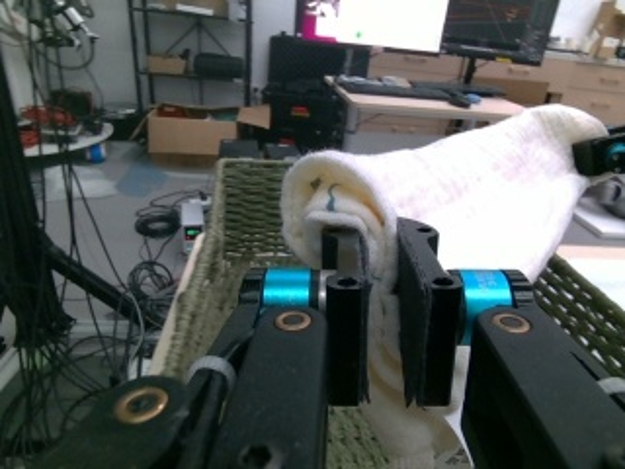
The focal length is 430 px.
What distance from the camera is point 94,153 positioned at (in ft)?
8.456

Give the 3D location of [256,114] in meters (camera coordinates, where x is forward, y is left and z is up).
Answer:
(2.745, 0.353, 0.772)

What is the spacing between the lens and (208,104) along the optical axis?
10.282 feet

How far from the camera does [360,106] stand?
4.874 feet

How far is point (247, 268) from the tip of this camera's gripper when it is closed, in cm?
36.9

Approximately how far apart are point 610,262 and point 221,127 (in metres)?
2.283

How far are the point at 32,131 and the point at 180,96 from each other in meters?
1.018

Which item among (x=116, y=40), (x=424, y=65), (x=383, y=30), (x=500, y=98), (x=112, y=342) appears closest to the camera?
(x=112, y=342)

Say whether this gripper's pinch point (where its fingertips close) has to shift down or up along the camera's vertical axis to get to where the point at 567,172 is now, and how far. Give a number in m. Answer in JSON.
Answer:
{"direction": "up", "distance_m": 0.047}

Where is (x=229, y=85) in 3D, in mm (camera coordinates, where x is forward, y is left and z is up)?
(3054, 587, 1066)

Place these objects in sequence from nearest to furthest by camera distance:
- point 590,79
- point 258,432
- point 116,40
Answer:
point 258,432
point 590,79
point 116,40

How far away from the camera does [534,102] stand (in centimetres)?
256.2

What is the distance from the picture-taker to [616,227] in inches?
86.42

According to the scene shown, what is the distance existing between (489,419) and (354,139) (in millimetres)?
2016

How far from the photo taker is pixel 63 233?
185.5 cm

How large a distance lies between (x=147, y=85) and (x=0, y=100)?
234.5 centimetres

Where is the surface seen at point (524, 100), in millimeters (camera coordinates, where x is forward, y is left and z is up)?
(2527, -1303, 822)

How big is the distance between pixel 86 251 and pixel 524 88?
2498mm

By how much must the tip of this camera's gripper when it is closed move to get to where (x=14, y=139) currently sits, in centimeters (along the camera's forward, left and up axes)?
(82.0, 65.0, 21.0)

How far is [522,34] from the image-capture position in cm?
176.7

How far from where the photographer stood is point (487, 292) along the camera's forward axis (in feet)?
0.256

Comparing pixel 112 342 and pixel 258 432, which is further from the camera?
pixel 112 342

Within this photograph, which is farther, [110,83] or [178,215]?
[110,83]

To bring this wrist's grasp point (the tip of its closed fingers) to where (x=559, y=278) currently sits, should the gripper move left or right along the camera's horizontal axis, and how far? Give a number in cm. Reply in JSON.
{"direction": "right", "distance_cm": 16.0}

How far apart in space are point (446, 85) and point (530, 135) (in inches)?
71.98

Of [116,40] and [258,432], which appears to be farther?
[116,40]

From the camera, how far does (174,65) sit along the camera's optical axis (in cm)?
290.3
